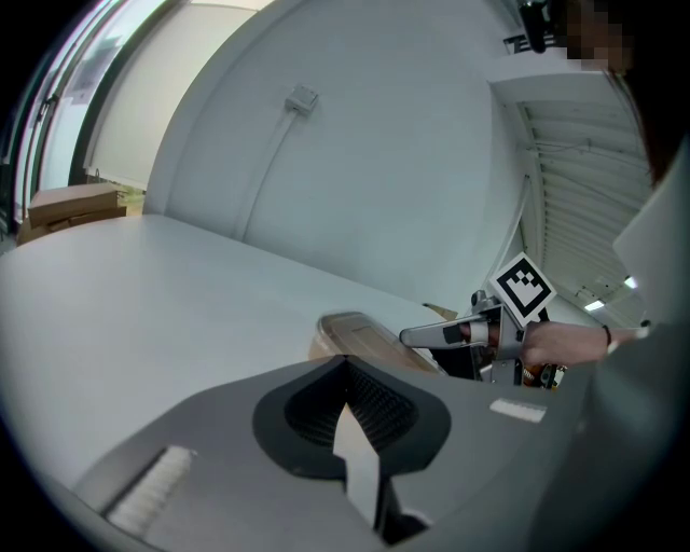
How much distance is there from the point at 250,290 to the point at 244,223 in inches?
11.86

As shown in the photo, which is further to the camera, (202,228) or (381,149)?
(381,149)

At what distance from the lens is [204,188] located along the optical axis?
380 mm

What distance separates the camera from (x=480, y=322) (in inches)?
6.38

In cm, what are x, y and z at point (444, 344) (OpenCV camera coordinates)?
(12.5, 8.7, 17.6)

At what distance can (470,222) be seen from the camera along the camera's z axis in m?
0.891

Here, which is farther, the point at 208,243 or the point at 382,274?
the point at 382,274

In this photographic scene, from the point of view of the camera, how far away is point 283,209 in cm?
50.9

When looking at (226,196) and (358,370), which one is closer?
(358,370)

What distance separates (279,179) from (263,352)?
0.504 metres

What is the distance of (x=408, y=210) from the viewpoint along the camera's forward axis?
0.680 meters

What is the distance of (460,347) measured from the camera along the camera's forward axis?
17.1 centimetres

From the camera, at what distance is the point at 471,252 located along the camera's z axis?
1025 millimetres

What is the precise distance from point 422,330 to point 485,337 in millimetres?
83

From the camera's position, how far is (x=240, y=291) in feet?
0.950

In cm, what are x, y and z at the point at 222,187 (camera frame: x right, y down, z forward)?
(-38.3, -27.7, 40.5)

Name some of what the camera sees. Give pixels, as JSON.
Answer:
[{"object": "cable", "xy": [265, 168]}]

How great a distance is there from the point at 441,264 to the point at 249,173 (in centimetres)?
106.1
